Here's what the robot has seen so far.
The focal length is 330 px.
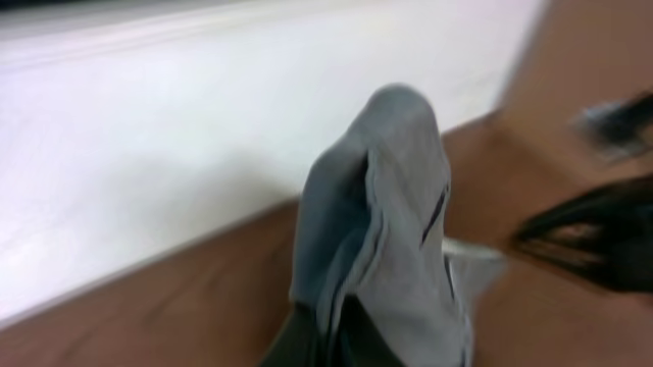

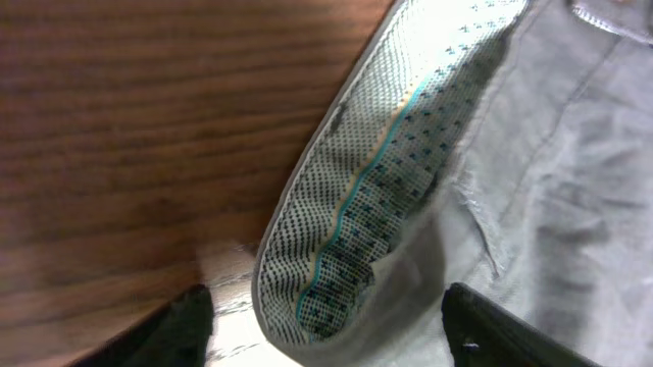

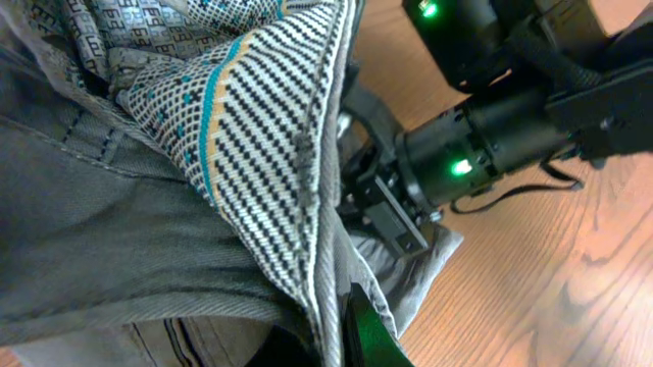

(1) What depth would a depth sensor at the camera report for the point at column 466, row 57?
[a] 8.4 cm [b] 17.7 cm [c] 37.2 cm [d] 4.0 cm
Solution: [b]
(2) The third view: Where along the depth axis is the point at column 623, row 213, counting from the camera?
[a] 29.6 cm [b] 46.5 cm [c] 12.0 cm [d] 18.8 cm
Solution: [b]
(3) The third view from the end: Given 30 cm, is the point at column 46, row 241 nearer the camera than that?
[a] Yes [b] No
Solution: [b]
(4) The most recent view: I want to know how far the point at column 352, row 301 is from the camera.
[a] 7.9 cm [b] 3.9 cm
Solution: [a]
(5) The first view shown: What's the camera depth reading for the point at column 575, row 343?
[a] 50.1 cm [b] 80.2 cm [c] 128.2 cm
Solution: [a]
